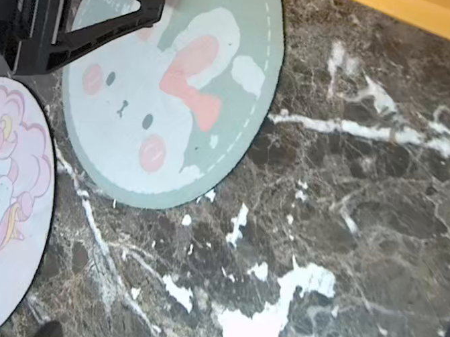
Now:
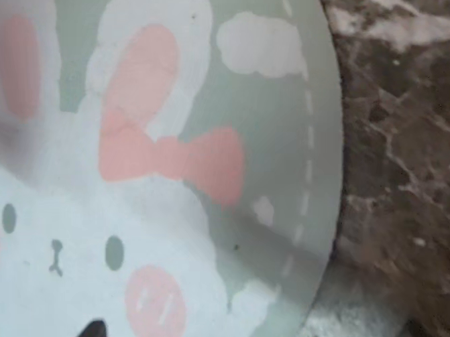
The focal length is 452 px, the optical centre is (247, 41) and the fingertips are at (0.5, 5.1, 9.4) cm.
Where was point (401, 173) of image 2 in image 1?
[442, 226]
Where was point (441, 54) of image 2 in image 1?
out of view
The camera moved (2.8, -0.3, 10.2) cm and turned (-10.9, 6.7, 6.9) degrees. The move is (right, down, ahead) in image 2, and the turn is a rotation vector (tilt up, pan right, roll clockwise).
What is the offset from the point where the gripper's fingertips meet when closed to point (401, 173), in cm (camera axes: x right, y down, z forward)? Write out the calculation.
Same point in image 1: (442, 226)
Lens distortion: small, but non-square pixels can throw off triangulation
Depth by eye: about 10.6 cm
Right of the camera: about 3.6 cm
Down from the camera: about 2.9 cm
Offset = (right, down, depth) - fingertips = (3.6, 2.9, 10.6) - (0.5, 5.1, 9.4) = (3.1, -2.2, 1.2) cm
Between the fingers? no
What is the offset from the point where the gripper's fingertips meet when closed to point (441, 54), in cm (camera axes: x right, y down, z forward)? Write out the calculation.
Same point in image 1: out of view, so can't triangulate
Depth by eye: about 10.3 cm
Right of the camera = (x - centre x) * depth / focal length = (441 - 247) * 10.3 / 452 = 4.4 cm
Down from the camera = (y - centre y) * depth / focal length = (54 - 41) * 10.3 / 452 = 0.3 cm
Offset = (right, down, depth) - fingertips = (4.4, 0.3, 10.3) - (0.5, 5.1, 9.4) = (3.9, -4.8, 0.9) cm
Between the fingers? no
